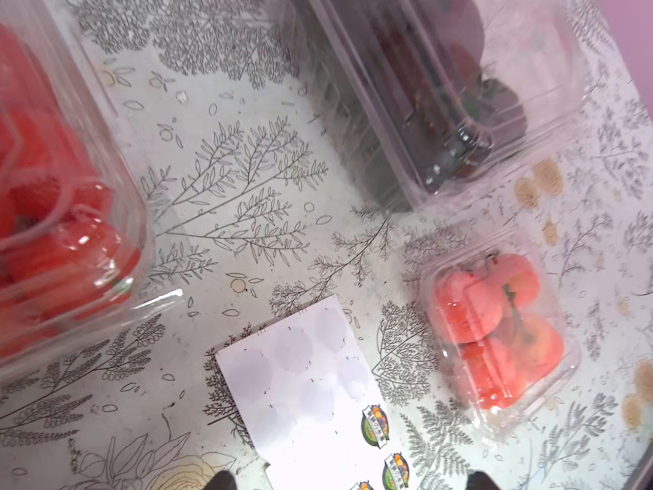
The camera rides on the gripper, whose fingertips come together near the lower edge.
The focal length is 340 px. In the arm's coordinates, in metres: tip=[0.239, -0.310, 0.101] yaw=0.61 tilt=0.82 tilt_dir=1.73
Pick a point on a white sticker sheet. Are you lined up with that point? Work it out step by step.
White sticker sheet: pixel (301, 396)
Where the gripper would land if lowered straight down: (282, 439)
Offset right in the image ~ 0.009 m
Offset up in the image ~ 0.020 m
Image right, in the arm's axes = (cos(yaw), sin(yaw)) = (cos(0.61), sin(0.61)) = (0.820, 0.573)
Image up, in the arm's axes = (-sin(yaw), cos(yaw)) = (-0.573, 0.820)
Move = offset right * image right + offset up * image up = 0.009 * (0.820, 0.573) + 0.020 * (-0.573, 0.820) = (-0.004, 0.022) m
Goal = tip + move = (0.239, -0.310) + (-0.004, 0.022) = (0.235, -0.288) m
Length of the move = sqrt((-0.004)**2 + 0.022**2) = 0.022 m
Lined up (within 0.02 m)? 0.022 >= 0.02, so no
